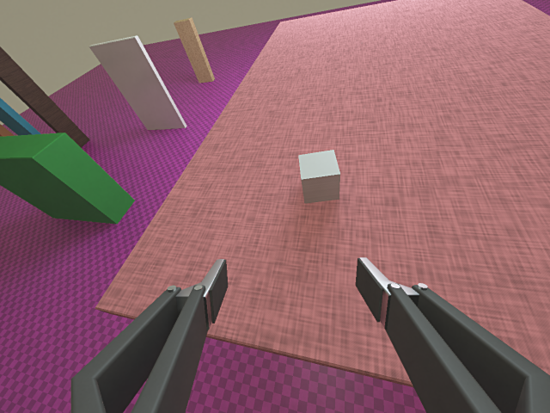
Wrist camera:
distance camera the spot at (314,95)
A. 10.2 inches B. 44.7 inches C. 21.4 inches
C. 21.4 inches
Give me the range from the camera to the spot at (52,191).
A. 48.4 inches B. 95.8 inches C. 189.8 inches
A. 48.4 inches
how far apart the spot at (272,145) and the spot at (413,39)
A. 56.0 inches B. 14.0 inches C. 22.2 inches D. 35.2 inches
C. 22.2 inches
